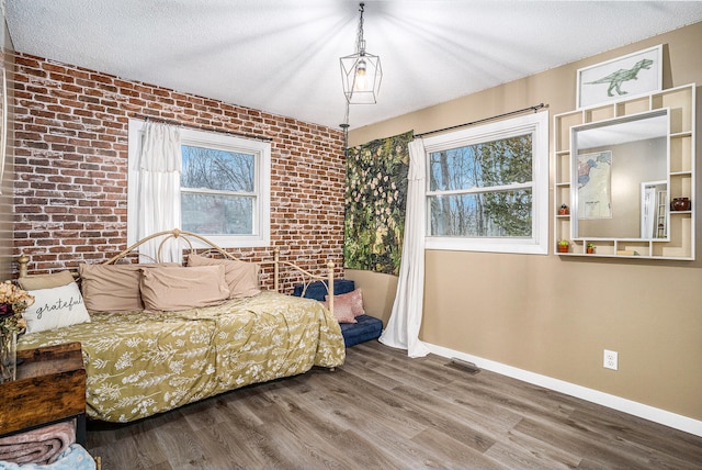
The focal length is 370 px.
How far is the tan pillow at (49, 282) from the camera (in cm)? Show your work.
Endpoints: (18, 284), (74, 277)
Actual size: about 38.5 cm
Apparent size = sqrt((74 - 18)^2 + (284 - 277)^2) = 56 px
Distance = focal length * actual size / apparent size = 370 * 38.5 / 56 = 254.4 cm
